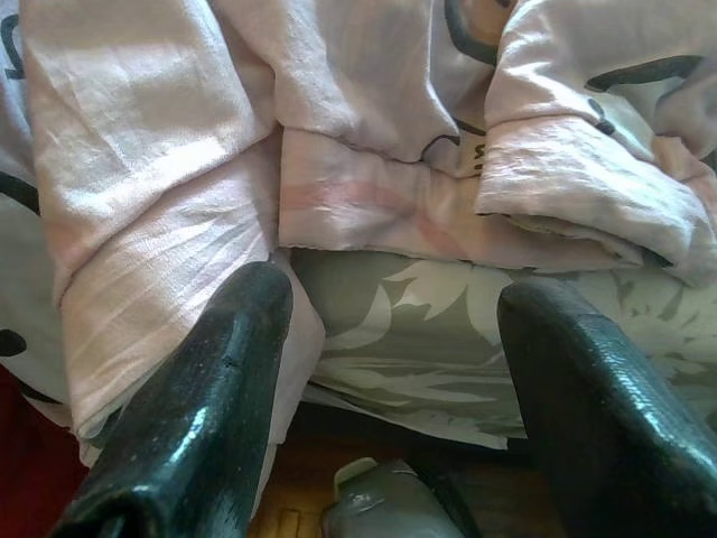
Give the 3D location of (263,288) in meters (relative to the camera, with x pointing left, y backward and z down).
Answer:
(0.019, -0.089, 0.004)

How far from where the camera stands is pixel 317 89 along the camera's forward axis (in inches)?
7.09

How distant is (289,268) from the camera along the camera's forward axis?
0.210 m

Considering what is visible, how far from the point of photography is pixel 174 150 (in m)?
0.159

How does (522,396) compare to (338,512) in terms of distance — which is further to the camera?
(338,512)

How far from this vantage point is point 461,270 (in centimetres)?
23.8

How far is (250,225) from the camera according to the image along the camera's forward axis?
18.0 centimetres

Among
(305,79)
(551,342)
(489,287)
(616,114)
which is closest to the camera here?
(551,342)

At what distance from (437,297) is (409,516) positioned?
0.388 ft

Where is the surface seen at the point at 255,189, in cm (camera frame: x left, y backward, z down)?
(4.1, -18.1, -3.1)

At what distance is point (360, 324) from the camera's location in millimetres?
254

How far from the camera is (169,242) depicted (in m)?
0.155

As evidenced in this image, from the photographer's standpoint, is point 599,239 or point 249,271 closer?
point 249,271

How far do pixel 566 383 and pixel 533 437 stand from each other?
1.9 centimetres

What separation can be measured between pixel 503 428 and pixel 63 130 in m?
0.353

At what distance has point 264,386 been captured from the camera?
0.267 feet

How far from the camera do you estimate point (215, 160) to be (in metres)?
0.166

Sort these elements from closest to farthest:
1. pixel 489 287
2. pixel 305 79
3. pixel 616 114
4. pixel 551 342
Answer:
pixel 551 342
pixel 305 79
pixel 616 114
pixel 489 287

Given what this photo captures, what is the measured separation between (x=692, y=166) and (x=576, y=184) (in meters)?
0.082

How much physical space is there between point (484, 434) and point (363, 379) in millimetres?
144

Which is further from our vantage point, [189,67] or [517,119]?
[517,119]

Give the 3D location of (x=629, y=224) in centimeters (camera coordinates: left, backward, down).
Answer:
(-11.4, -18.8, -1.8)

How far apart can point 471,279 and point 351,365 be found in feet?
0.329
